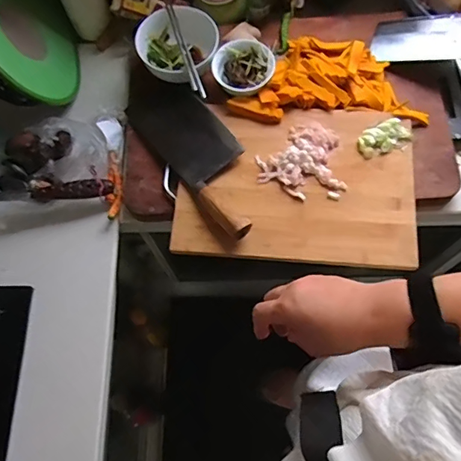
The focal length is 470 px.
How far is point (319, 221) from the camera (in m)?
0.659
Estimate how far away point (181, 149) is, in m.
0.669
